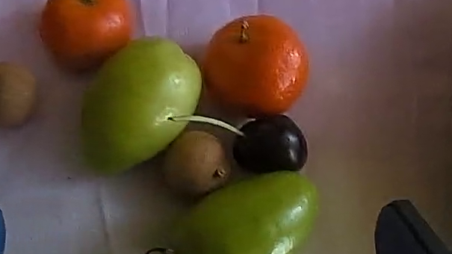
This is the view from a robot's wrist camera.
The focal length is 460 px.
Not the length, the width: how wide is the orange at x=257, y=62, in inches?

Roughly 1.6 inches.

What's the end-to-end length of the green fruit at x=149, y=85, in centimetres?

Roughly 5.2 centimetres at its longest.

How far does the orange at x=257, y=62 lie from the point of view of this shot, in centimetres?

I'd say 16.6 centimetres.

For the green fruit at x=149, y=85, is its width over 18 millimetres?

yep

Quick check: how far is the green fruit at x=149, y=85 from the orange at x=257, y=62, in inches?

About 1.6 inches apart.

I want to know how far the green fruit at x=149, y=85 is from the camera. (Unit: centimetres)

Maybe 15.6 centimetres.

